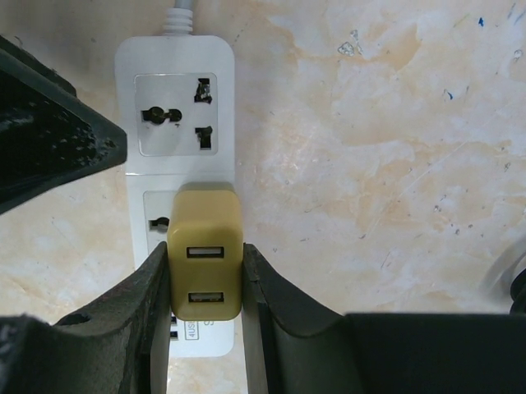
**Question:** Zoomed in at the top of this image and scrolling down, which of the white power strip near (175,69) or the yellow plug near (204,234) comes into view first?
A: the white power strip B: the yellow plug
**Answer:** A

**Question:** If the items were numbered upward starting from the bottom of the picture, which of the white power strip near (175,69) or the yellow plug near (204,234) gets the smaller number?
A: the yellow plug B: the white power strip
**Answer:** A

